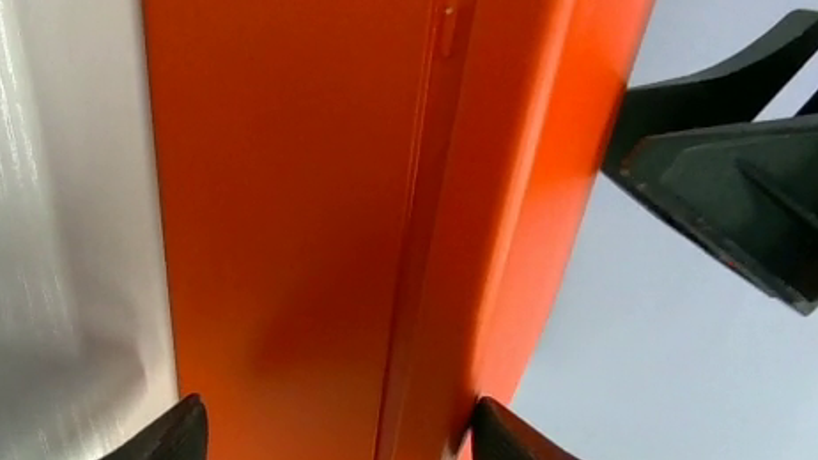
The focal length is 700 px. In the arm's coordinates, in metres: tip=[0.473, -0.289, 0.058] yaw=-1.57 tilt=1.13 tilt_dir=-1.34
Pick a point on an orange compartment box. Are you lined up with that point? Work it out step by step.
Orange compartment box: at (388, 71)
Spot straight below the gripper: (336, 407)
Offset right in the image ≈ 0.000 m
Offset up in the image ≈ 0.073 m
Image right, in the arm's axes = (cos(yaw), sin(yaw)) = (cos(-1.57), sin(-1.57)) = (0.001, -1.000)
Image up, in the arm's axes = (-sin(yaw), cos(yaw)) = (1.000, 0.001)
Move = offset right × image right + offset up × image up = 0.000 × (0.001, -1.000) + 0.073 × (1.000, 0.001) = (0.073, 0.000) m
New position = tip + move = (0.473, -0.289) + (0.073, 0.000) = (0.546, -0.289) m
Distance to move = √(0.073² + 0.000²) = 0.073 m
Lined up (within 0.02 m)? 0.073 ≥ 0.02, so no
